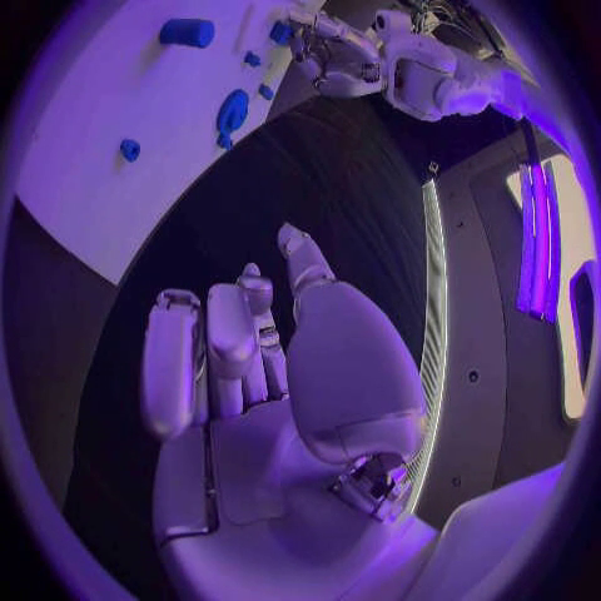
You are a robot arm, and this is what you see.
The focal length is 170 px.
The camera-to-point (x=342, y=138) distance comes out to 1001 mm.
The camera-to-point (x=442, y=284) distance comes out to 1322 mm.
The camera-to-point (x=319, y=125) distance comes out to 899 mm.
